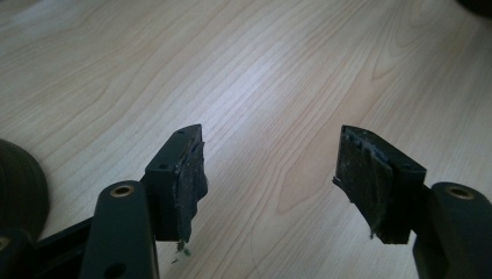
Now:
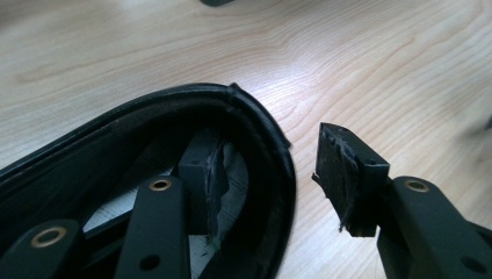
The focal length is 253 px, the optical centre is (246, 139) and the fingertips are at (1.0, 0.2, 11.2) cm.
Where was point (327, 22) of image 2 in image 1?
out of view
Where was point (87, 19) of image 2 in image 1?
out of view
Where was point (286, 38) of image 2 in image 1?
[87, 16]
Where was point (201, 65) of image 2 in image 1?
out of view
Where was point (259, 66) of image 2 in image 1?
[53, 55]
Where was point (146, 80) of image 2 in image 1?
out of view
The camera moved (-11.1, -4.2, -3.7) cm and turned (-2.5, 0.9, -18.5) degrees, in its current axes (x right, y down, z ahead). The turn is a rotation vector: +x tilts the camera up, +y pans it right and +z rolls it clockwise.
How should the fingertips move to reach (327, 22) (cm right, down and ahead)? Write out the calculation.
Same point in image 1: out of view, so can't triangulate
Estimated depth ≈ 21.9 cm
Right of the camera = (x - centre x) · depth / focal length = (327 - 246) · 21.9 / 253 = 7.0 cm
Down from the camera = (y - centre y) · depth / focal length = (22 - 139) · 21.9 / 253 = -10.1 cm
Offset = (right, down, depth) - fingertips = (7.0, -10.1, 21.9) - (1.0, 0.2, 11.2) = (6.0, -10.3, 10.7) cm
Is that point where the fingertips would close? no
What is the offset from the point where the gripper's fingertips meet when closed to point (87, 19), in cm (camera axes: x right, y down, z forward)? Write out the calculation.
Same point in image 1: out of view, so can't triangulate
Estimated depth ≈ 16.3 cm
Right of the camera ≈ -10.4 cm
Down from the camera ≈ -7.9 cm
Offset = (right, down, depth) - fingertips = (-10.4, -7.9, 16.3) - (1.0, 0.2, 11.2) = (-11.4, -8.1, 5.1) cm
Is that point where the fingertips would close? no
